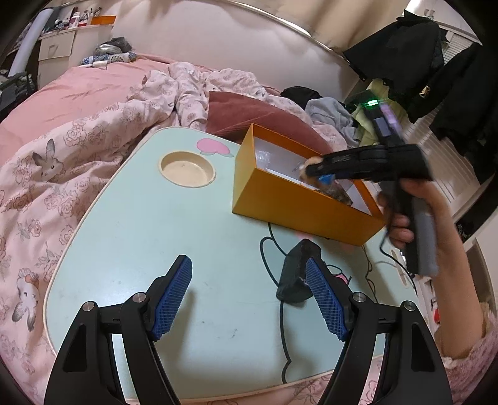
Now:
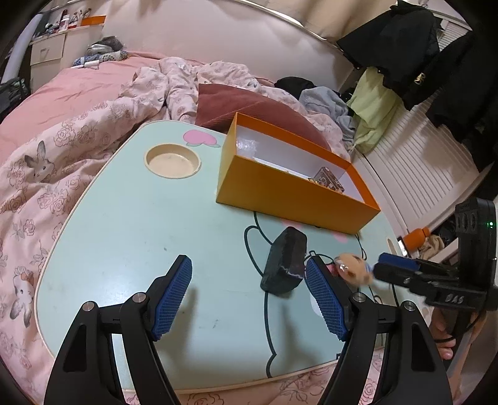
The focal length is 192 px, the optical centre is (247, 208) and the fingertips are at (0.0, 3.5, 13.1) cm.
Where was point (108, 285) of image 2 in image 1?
[116, 291]
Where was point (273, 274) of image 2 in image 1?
[290, 284]
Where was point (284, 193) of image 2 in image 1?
[299, 206]
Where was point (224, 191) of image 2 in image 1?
[241, 202]
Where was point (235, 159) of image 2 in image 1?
[255, 171]
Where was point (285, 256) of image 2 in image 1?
[303, 267]
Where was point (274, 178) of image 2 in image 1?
[287, 189]
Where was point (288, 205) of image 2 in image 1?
[302, 217]
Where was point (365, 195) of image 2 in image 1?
[372, 208]
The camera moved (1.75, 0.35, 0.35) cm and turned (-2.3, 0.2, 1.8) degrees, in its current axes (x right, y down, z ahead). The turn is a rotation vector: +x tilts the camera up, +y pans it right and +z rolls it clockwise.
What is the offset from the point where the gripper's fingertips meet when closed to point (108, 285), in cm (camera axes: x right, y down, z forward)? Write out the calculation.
In image 1: (116, 291)
Lens distortion: too large to triangulate
Depth ≈ 11.4 cm
Right of the camera ≈ -11.1 cm
Down from the camera ≈ 6.1 cm
Offset = (right, down, depth) - fingertips = (-11.1, 6.1, 11.4) - (0.0, 3.5, 13.1) = (-11.1, 2.6, -1.7) cm
Is that point where the fingertips would close? no
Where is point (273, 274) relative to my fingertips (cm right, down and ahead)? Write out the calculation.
In image 1: (290, 284)
Lens distortion: too large to triangulate
Depth ≈ 15.5 cm
Right of the camera ≈ 2.2 cm
Down from the camera ≈ 5.6 cm
Offset = (right, down, depth) - fingertips = (2.2, 5.6, 15.5) - (0.0, 3.5, 13.1) = (2.2, 2.1, 2.4) cm
Is that point where the fingertips would close? no
